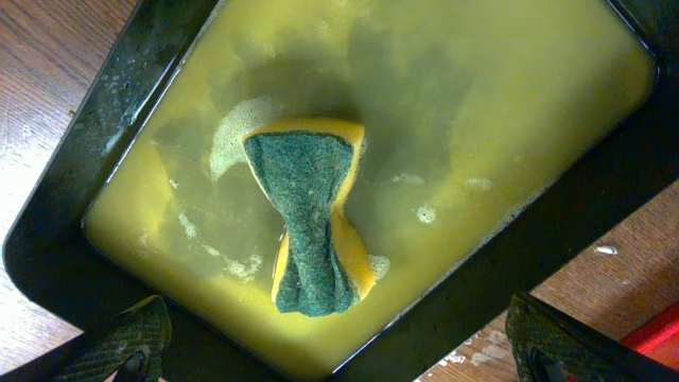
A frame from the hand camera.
Would you say the black tray @ [67, 279] is less than 0.1 metres from the gripper's fingertips?
A. Yes B. No
B
In this wrist-cam shot, should you move up or down to point straight at the sponge @ [302, 152]?
A. down B. up
B
Does the sponge @ [302, 152] lie on the left-hand or right-hand side of the gripper?
A. right B. left
B
Along the viewing direction, how far away is the sponge @ [302, 152]?
A. 0.114 metres B. 0.069 metres
A
